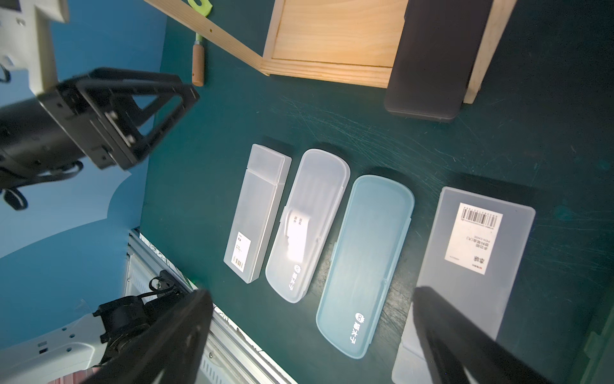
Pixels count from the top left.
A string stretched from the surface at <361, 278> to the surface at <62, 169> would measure 33.7 centimeters.
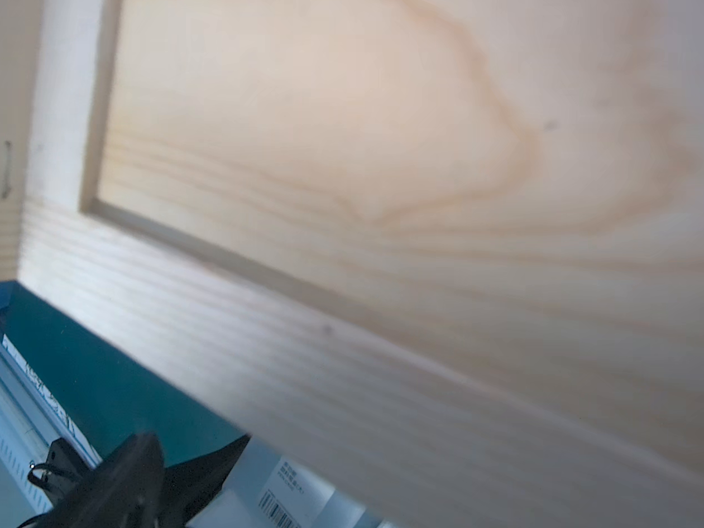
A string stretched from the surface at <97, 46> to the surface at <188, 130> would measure 3.0 centimeters.
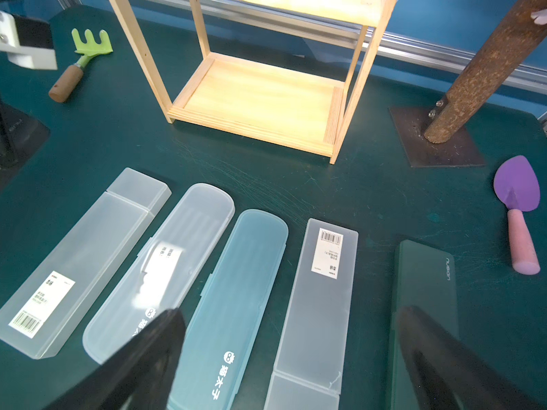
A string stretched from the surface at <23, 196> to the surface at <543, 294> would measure 76.9 centimeters.
